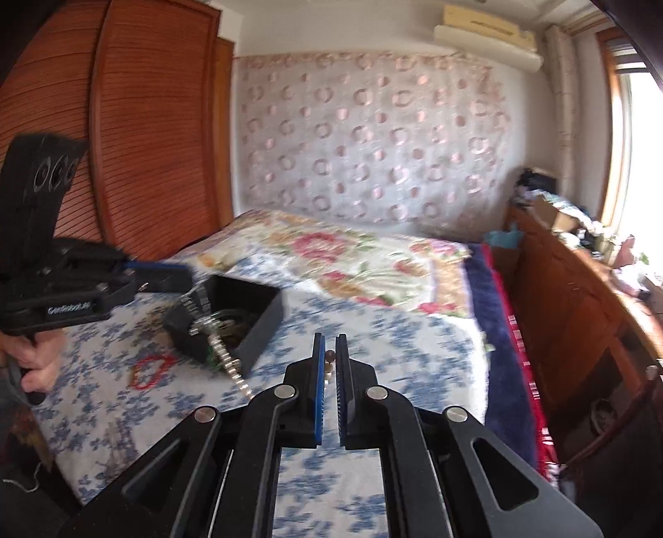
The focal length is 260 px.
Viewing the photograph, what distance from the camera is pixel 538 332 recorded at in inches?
43.37

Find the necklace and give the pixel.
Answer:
(226, 360)

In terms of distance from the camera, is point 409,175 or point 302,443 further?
point 409,175

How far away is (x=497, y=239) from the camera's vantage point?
1463 millimetres

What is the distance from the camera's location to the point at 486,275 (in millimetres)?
1056

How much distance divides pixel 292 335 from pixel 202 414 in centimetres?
29.3

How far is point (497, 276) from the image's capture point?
3.470ft

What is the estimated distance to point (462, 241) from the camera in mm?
1957

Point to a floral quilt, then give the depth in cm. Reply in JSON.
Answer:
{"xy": [340, 253], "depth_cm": 122.5}

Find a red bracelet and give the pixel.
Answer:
[149, 371]

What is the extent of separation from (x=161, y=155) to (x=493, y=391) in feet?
5.08

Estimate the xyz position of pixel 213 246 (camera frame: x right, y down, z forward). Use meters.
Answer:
(-0.546, -0.152, 1.100)

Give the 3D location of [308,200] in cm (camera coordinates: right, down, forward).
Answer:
(-19.3, -70.8, 220.2)

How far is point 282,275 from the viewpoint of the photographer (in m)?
1.00

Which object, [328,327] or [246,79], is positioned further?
[246,79]

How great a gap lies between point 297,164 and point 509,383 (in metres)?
2.15

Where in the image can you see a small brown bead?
(330, 356)

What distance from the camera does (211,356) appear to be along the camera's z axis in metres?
0.28

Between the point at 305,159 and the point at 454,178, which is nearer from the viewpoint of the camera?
the point at 454,178

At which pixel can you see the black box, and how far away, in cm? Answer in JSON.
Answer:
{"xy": [261, 327], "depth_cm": 30.5}

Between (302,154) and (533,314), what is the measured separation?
6.979 ft

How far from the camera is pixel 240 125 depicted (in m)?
1.96
